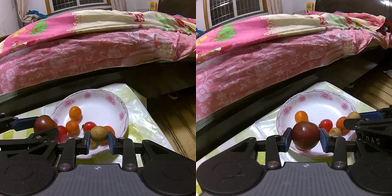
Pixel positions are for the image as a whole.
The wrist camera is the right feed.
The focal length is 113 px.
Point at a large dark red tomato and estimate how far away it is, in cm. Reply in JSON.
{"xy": [305, 135], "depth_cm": 13.6}
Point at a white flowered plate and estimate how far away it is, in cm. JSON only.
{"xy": [317, 97], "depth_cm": 30.8}
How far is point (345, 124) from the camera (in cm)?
17.5
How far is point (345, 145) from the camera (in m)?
0.084
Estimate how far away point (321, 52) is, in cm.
33.8
